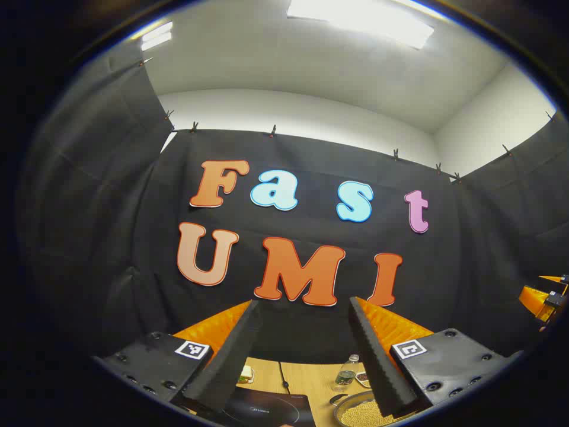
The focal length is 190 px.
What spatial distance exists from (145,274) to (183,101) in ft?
8.815

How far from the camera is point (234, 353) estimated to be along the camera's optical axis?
7.4 cm

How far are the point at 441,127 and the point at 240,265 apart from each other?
9.636ft

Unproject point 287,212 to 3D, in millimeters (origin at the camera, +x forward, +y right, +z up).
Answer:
(873, 15, 5)

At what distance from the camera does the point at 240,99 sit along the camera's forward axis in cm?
200.2

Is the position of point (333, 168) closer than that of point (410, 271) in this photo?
No

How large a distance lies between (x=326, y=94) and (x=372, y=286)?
243.3 cm

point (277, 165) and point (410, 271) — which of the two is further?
point (277, 165)

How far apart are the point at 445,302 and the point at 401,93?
2.364 metres

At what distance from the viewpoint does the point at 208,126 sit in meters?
1.872

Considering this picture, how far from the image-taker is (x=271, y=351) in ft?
2.039

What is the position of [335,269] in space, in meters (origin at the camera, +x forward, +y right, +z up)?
(0.736, 0.210, -0.265)

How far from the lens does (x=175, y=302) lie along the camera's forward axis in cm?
71.2

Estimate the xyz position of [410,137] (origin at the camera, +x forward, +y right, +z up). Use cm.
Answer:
(183.2, 156.6, 111.6)

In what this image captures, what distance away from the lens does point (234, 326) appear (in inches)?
3.82

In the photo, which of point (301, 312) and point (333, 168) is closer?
point (301, 312)

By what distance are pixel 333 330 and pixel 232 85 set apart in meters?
3.107

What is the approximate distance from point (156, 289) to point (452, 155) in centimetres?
310.8

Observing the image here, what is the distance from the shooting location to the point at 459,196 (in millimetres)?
830

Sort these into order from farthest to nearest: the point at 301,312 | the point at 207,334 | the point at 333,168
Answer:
the point at 333,168, the point at 301,312, the point at 207,334

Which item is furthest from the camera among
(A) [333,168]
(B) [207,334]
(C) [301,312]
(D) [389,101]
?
(D) [389,101]

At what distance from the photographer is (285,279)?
0.735m

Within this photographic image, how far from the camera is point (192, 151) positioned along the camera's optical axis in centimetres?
107.0
